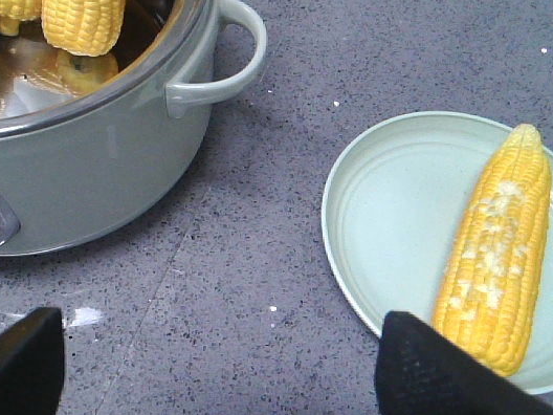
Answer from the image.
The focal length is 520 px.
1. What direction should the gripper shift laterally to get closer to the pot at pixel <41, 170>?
Left
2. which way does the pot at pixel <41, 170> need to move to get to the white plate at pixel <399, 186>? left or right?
Right
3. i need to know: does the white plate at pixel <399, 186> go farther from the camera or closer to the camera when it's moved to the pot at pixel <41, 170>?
Closer
